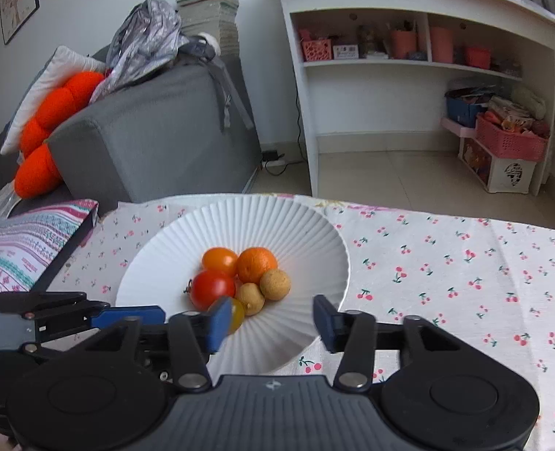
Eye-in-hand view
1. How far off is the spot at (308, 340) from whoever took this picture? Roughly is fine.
~159 mm
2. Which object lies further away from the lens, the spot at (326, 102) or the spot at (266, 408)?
the spot at (326, 102)
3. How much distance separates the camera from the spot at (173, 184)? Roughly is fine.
~546 mm
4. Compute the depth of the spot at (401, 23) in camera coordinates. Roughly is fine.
~757 mm
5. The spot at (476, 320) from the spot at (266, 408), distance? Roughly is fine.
~221 mm
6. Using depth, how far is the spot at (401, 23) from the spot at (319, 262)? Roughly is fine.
~1075 mm
